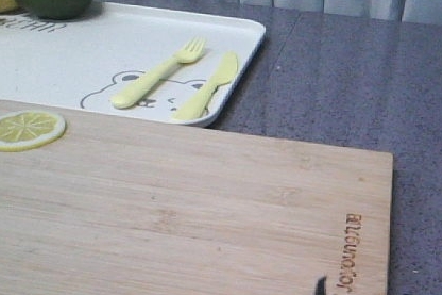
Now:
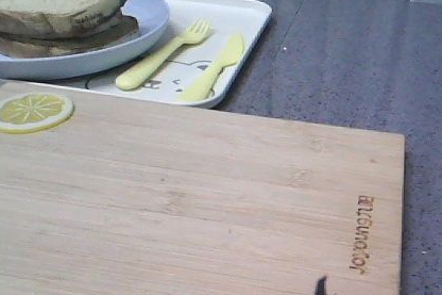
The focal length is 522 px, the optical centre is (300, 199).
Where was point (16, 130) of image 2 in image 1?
[8, 148]
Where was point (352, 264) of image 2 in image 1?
[339, 282]
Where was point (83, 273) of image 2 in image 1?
[72, 292]
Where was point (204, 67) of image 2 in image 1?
[199, 86]
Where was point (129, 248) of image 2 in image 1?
[118, 267]
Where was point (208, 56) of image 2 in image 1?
[203, 75]
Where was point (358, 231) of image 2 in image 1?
[346, 249]
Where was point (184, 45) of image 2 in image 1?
[179, 64]
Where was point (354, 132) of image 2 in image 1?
[345, 151]
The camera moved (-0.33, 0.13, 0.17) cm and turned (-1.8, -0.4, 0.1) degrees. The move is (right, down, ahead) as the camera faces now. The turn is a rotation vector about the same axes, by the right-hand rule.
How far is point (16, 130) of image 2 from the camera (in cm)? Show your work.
In image 1: (8, 148)
Lens distortion: small
Corrected for the turn = (8, 148) rotated by (1.8, 0.4, -0.1) degrees = (12, 132)
Parallax in x = 12 − 16 = -4 px, too small to triangulate
Estimated depth ≈ 37.6 cm
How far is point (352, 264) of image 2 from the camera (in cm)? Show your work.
In image 1: (339, 282)
Lens distortion: small
Corrected for the turn = (339, 282) rotated by (1.8, 0.4, -0.1) degrees = (343, 265)
Parallax in x = 343 − 352 = -9 px, too small to triangulate
Estimated depth ≈ 29.4 cm
